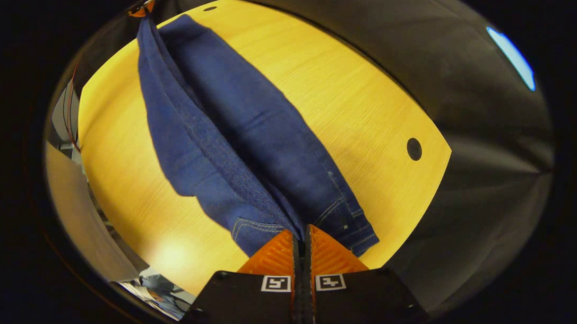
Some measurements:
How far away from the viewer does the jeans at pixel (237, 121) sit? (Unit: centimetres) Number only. 24.6
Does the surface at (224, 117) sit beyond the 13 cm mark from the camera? yes
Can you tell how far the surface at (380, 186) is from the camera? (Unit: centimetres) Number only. 26.5
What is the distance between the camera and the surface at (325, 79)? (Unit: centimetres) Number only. 27.0
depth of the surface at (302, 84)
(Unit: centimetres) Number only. 26.5
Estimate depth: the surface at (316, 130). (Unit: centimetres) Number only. 25.9
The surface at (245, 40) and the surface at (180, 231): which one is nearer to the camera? surface at (180, 231)
